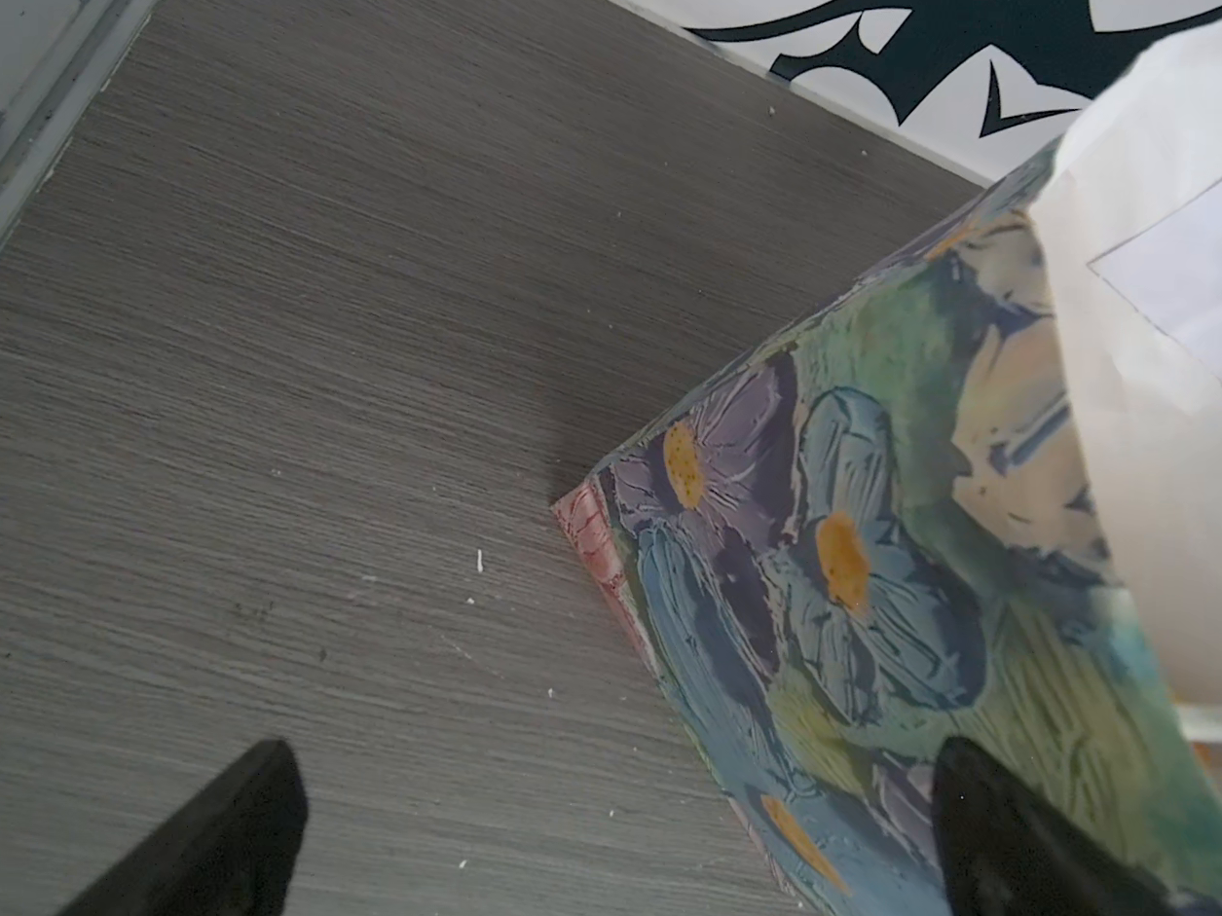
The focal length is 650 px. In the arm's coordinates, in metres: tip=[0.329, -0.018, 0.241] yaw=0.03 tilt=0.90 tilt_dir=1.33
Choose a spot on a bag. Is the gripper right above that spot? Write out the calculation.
Bag: pixel (862, 607)
Going straight down, the gripper lands at: (435, 728)
Error right in the image ~ 0.061 m
Error up in the image ~ 0.026 m
Image right, in the arm's axes = (cos(yaw), sin(yaw)) = (cos(0.03), sin(0.03)) = (1.000, 0.030)
Image up, in the arm's axes = (-sin(yaw), cos(yaw)) = (-0.030, 1.000)
Move = error right * image right + error up * image up = 0.061 * (1.000, 0.030) + 0.026 * (-0.030, 1.000) = (0.060, 0.028) m
Goal = tip + move = (0.329, -0.018) + (0.060, 0.028) = (0.389, 0.010) m
Distance to move = sqrt(0.060**2 + 0.028**2) = 0.066 m
Lined up (within 0.02 m)? 0.066 >= 0.02, so no
